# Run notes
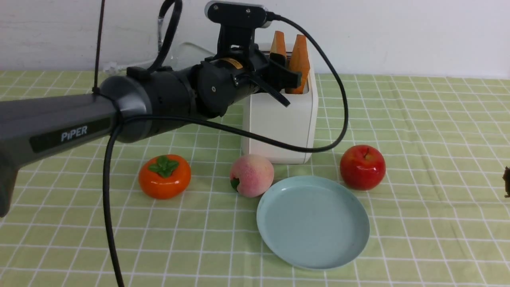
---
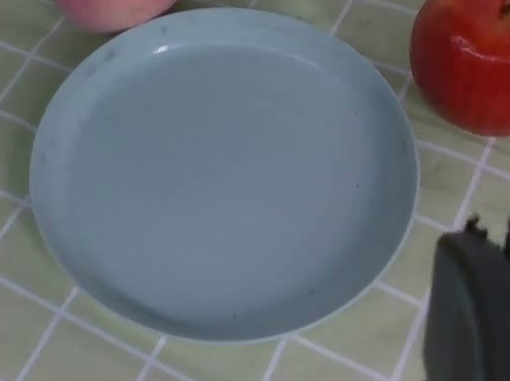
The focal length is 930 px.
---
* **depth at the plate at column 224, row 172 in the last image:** 465 millimetres
